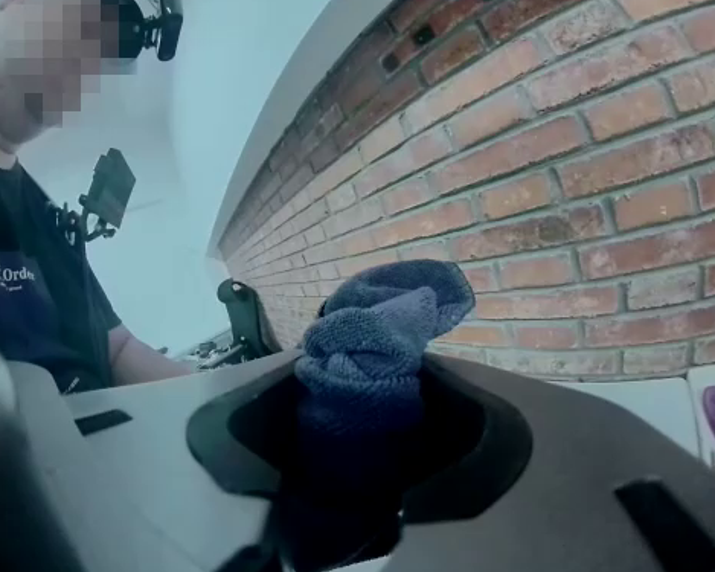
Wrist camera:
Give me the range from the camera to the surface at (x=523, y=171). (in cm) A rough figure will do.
25 cm
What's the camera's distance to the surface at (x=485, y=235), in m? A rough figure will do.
0.33 m
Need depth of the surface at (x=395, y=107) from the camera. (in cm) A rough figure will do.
33 cm
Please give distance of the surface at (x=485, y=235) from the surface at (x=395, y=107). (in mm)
274 mm
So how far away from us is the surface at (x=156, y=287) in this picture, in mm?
1862 mm
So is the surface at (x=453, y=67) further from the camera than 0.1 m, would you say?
Yes
